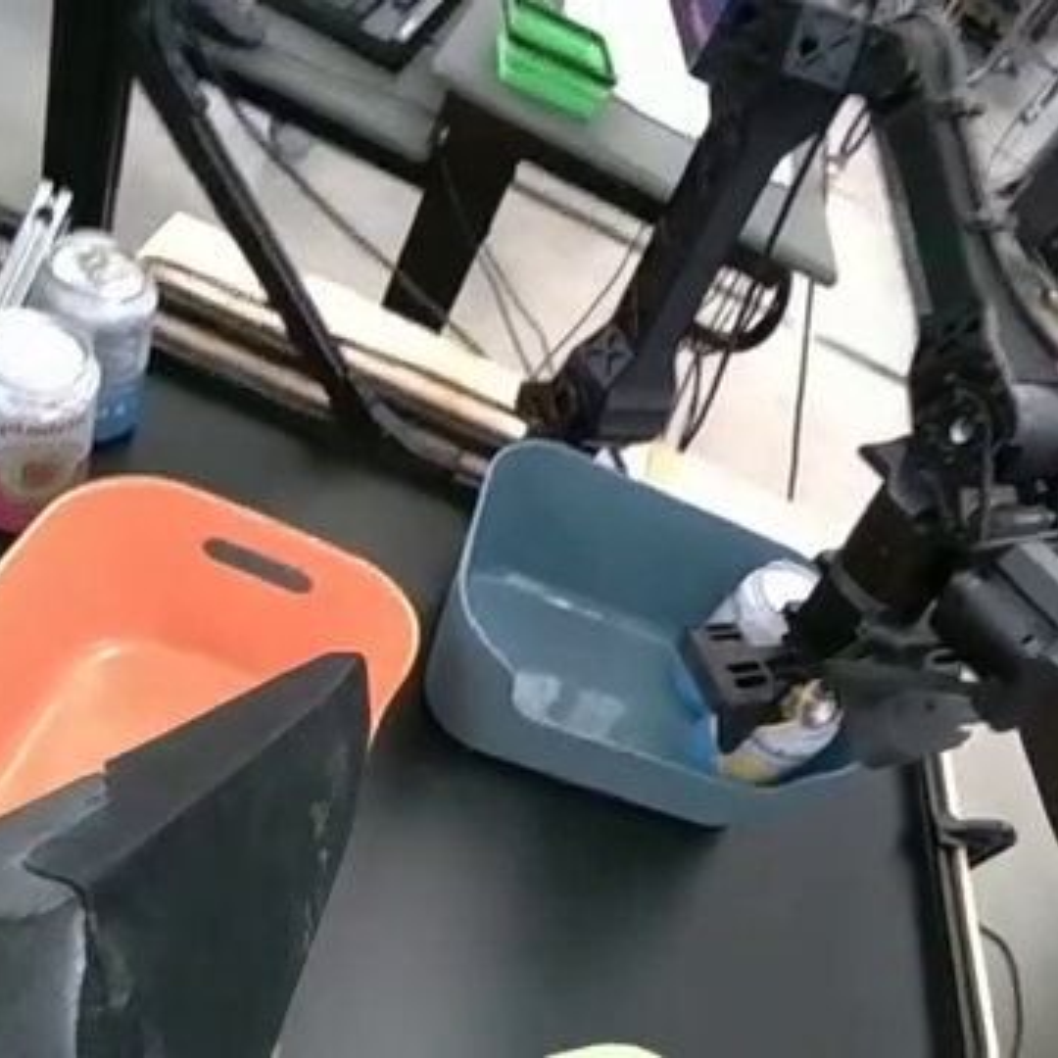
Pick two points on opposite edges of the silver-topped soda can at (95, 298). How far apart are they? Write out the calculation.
True span ≈ 11.5 cm
Edges: (67, 235), (143, 404)
Span in the image = sqrt((143 - 67)^2 + (404 - 235)^2) = 185 px
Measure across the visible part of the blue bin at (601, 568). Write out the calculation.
True span ≈ 20.1 cm
Edges: (612, 793), (706, 512)
Span in the image = sqrt((706 - 612)^2 + (793 - 512)^2) = 296 px
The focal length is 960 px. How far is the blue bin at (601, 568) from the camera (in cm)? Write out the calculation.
Distance = focal length * true span / span in the image = 960 * 20.1 / 296 = 65.2 cm
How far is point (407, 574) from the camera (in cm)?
66.8
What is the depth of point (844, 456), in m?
2.72
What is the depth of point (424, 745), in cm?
59.1
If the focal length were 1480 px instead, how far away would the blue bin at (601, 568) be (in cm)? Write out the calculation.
Distance = focal length * true span / span in the image = 1480 * 20.1 / 296 = 100.5 cm
